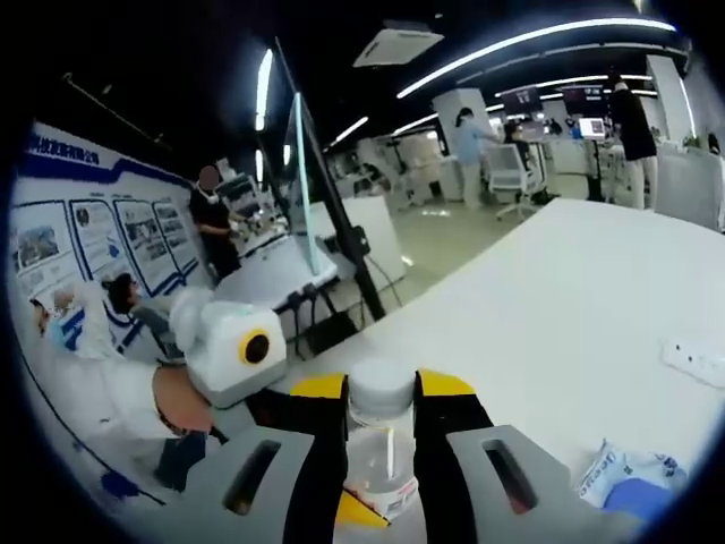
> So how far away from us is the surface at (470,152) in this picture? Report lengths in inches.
approximately 111.1in
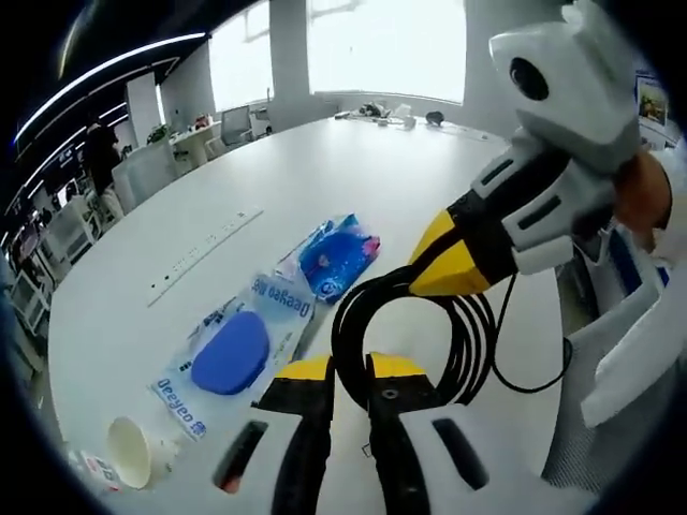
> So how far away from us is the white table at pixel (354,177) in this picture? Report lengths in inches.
approximately 21.0in
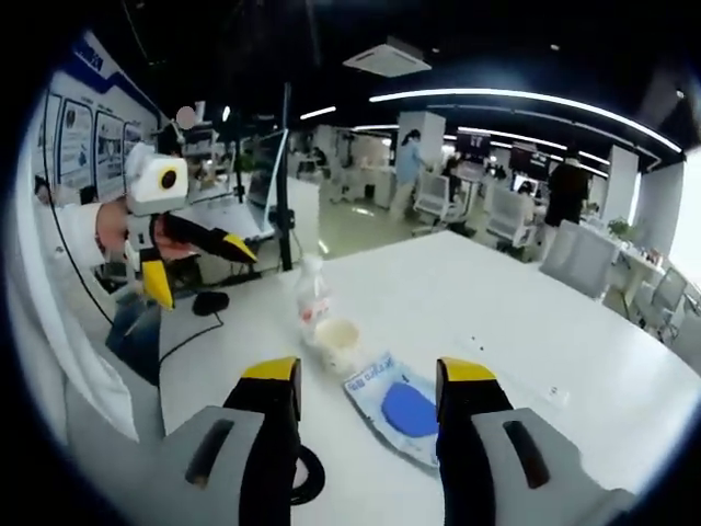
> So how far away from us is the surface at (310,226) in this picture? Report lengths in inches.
approximately 85.3in
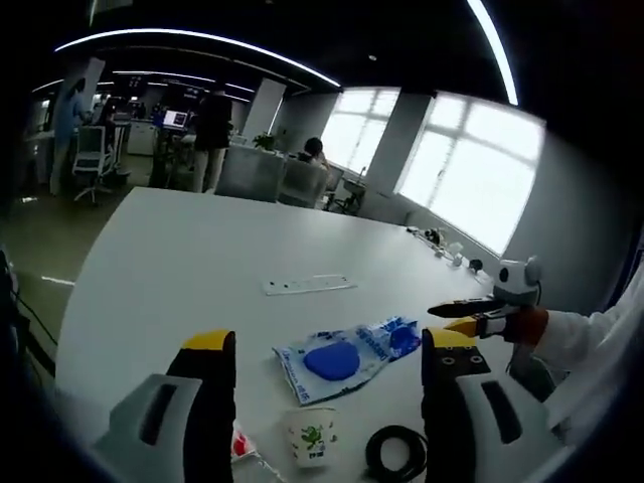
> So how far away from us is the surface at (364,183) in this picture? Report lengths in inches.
approximately 130.6in
